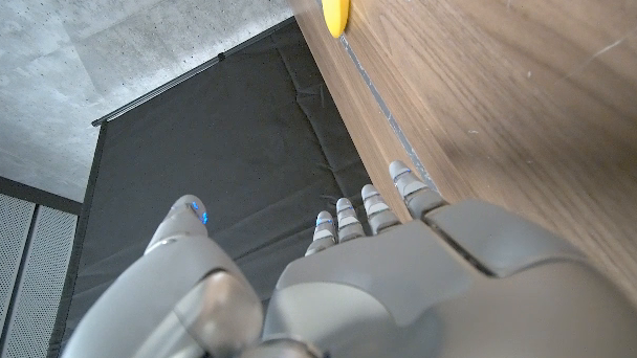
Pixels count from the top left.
[INFO] distance camera to the point at column 232, row 175: 65.0 centimeters
[INFO] measured depth of the yellow toy banana at column 335, row 8: 29.9 centimeters
[INFO] the point at column 391, row 141 range from camera: 33.2 centimeters
